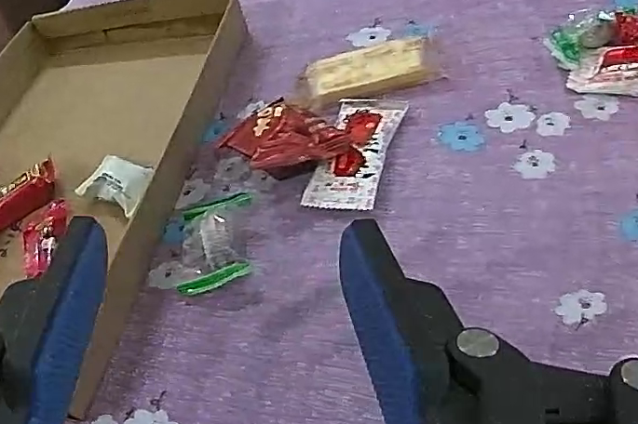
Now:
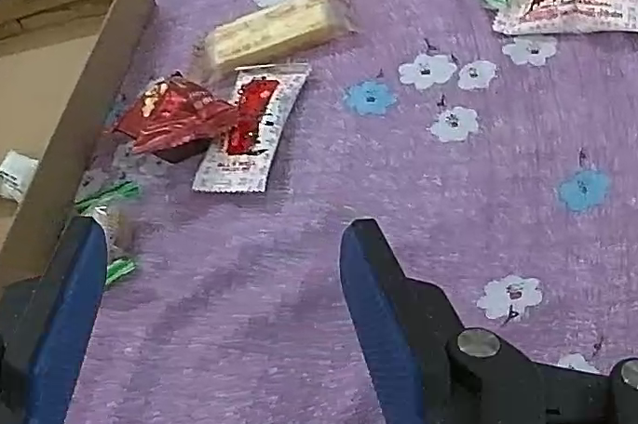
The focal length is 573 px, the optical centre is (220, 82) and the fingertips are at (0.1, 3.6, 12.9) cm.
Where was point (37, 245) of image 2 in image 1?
[145, 247]
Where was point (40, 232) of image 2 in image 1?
[149, 235]
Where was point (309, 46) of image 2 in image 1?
[405, 87]
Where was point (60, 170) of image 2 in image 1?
[169, 178]
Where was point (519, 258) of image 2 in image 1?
[588, 276]
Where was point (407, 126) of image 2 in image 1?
[494, 163]
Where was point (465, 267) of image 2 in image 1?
[544, 281]
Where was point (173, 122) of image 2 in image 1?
[287, 143]
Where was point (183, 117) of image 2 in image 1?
[296, 139]
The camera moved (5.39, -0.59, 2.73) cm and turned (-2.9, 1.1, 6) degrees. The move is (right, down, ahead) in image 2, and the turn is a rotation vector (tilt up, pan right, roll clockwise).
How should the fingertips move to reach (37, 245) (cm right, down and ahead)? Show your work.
Same point in image 1: (145, 247)
Lens distortion: too large to triangulate
Depth by eye: about 26.2 cm
Right of the camera: about -8.9 cm
Down from the camera: about 8.0 cm
Offset = (right, down, depth) - fingertips = (-8.9, 8.0, 26.2) - (0.1, 3.6, 12.9) = (-9.0, 4.4, 13.3) cm
Between the fingers? no
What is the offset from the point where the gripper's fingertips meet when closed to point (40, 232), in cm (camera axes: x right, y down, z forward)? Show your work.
Same point in image 1: (149, 235)
Lens distortion: too large to triangulate
Depth by eye: about 26.6 cm
Right of the camera: about -8.9 cm
Down from the camera: about 7.4 cm
Offset = (right, down, depth) - fingertips = (-8.9, 7.4, 26.6) - (0.1, 3.6, 12.9) = (-9.0, 3.8, 13.7) cm
Between the fingers? no
